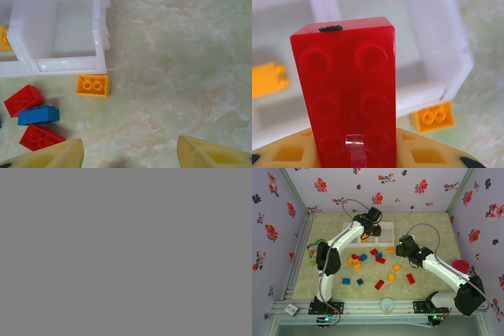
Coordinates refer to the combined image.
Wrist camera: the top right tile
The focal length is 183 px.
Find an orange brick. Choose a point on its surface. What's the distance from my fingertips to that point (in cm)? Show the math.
Where the fingertips would meet: at (358, 125), depth ≈ 9.5 cm
Orange brick: at (261, 80), depth ≈ 19.1 cm
Forward = object depth − fingertip depth = 19.1 − 9.5 = 9.6 cm
Right of the fingertips ≈ -10.1 cm
Down from the fingertips ≈ -1.7 cm
Straight-line distance = √(forward² + right² + down²) = √(9.6² + (-10.1)² + (-1.7)²) = 14.0 cm
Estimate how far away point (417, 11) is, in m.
0.226
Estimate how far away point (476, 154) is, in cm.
25.2
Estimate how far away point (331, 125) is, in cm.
6.4
